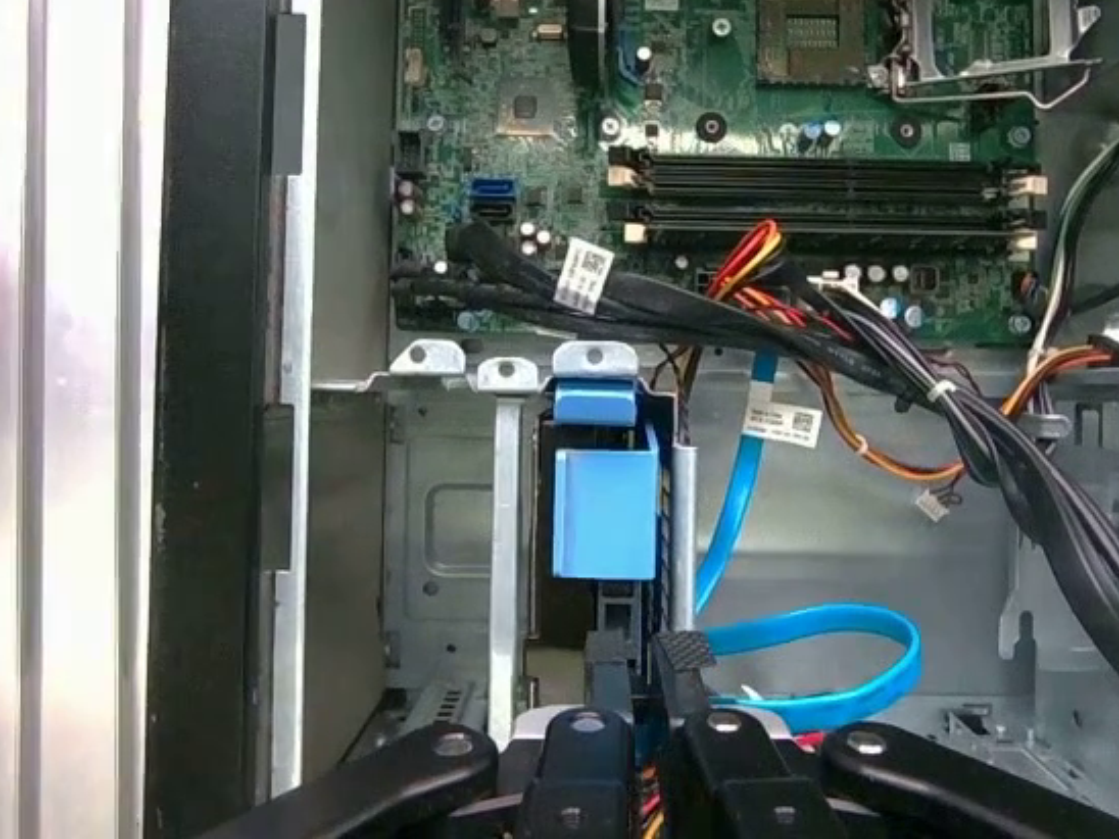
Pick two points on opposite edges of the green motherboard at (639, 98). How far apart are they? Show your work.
Real size ~ 24.1 cm
Edge pixels: (399, 97), (1028, 102)
Apparent size = sqrt((1028 - 399)**2 + (102 - 97)**2) = 629 px
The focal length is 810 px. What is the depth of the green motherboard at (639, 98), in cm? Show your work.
Depth = focal length * real size / apparent size = 810 * 24.1 / 629 = 31.0 cm
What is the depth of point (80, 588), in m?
0.324
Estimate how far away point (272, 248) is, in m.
0.155
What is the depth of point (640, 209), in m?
0.296
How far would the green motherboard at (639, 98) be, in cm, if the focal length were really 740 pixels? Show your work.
Depth = focal length * real size / apparent size = 740 * 24.1 / 629 = 28.4 cm
